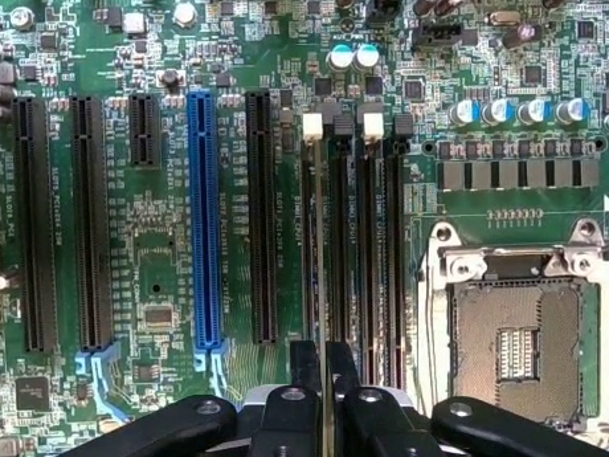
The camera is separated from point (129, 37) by 18.4 cm.
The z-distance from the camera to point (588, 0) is 19.8 cm.
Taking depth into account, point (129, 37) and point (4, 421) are 14.9 cm apart.
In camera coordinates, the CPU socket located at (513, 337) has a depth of 20.3 cm.
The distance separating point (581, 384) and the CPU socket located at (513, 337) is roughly 3.4 cm.
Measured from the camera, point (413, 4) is 19.1 cm away.
